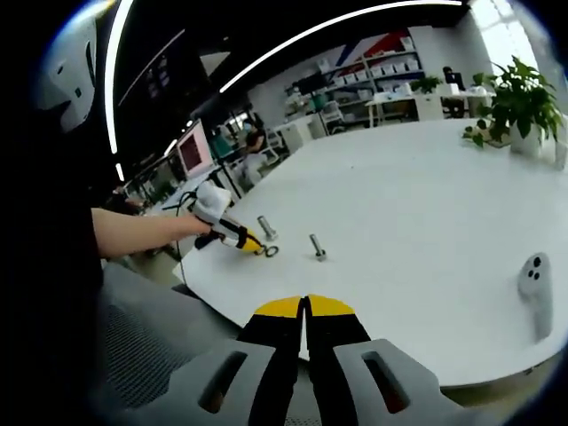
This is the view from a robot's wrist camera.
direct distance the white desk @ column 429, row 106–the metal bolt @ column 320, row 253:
297.1 cm
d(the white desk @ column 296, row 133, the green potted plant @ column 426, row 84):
262.2 cm
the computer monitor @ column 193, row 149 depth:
81.1 cm
